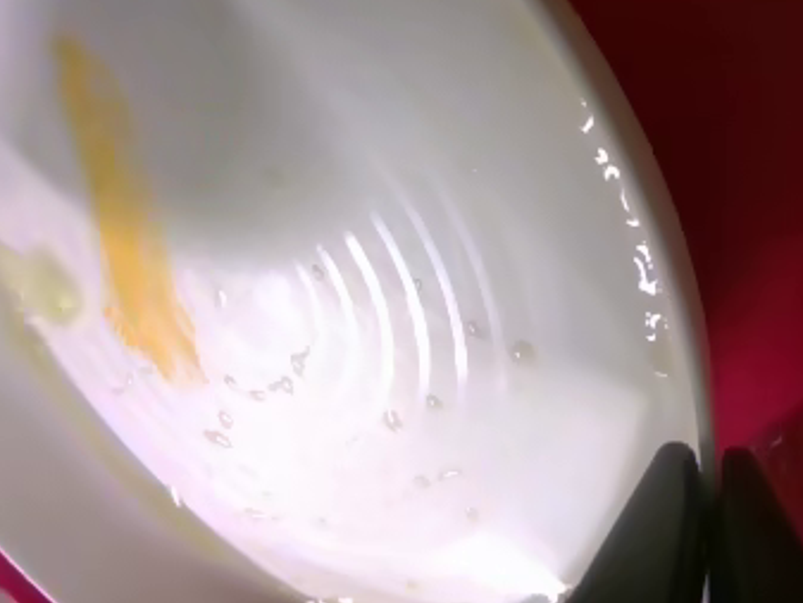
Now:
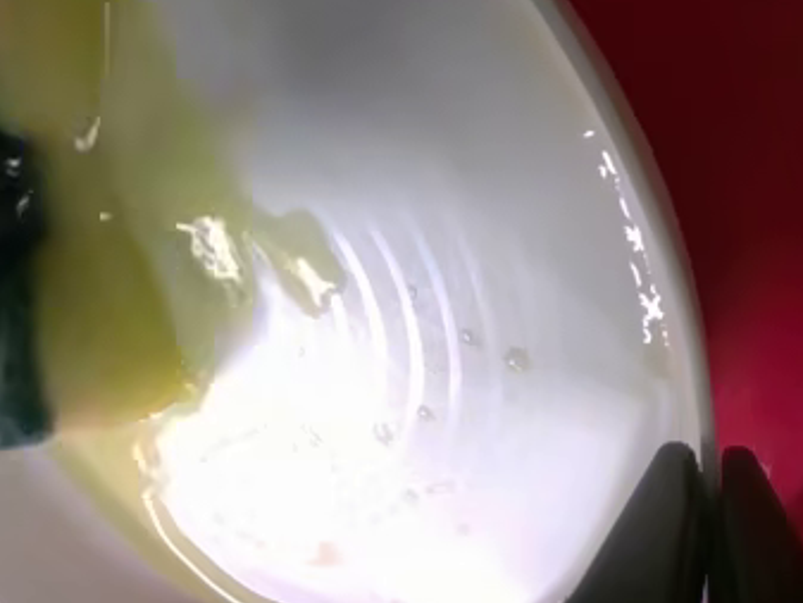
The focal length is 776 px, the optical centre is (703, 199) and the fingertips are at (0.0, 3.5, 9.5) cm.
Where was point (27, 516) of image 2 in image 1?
[41, 462]
